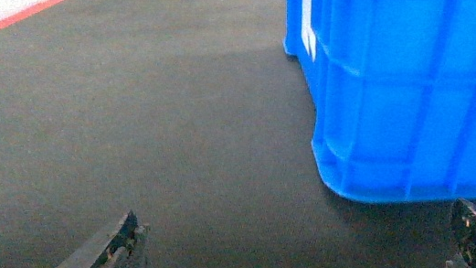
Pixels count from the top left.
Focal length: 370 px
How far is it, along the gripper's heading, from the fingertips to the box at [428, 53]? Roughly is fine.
10 centimetres.
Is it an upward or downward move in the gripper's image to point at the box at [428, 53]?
Up.
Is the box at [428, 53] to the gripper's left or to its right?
Right.
